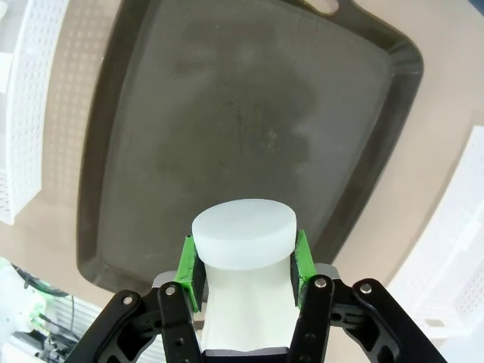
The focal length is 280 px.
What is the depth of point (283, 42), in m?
0.225
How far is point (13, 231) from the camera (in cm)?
30.9
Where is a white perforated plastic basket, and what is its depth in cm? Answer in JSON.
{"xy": [31, 24], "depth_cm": 15.7}
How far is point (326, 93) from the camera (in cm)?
24.3
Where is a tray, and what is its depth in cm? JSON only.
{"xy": [276, 100], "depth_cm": 24.5}
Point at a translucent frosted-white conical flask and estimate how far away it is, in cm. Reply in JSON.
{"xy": [244, 238], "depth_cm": 11.8}
